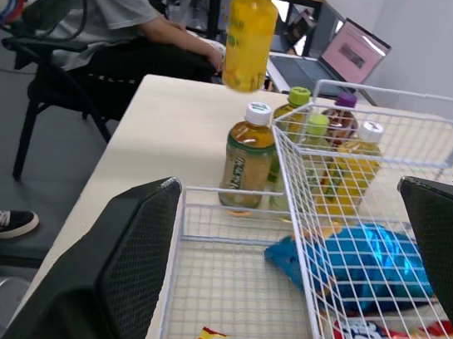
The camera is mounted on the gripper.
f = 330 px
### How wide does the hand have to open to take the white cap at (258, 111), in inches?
It's about 1 inch across.

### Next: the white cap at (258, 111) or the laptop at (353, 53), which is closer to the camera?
The white cap, by the look of it.

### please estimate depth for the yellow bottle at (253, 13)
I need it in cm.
It's roughly 36 centimeters from the lens.

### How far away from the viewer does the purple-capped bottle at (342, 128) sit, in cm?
The purple-capped bottle at (342, 128) sits about 38 centimeters away.

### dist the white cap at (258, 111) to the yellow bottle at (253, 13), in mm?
They're about 109 millimeters apart.

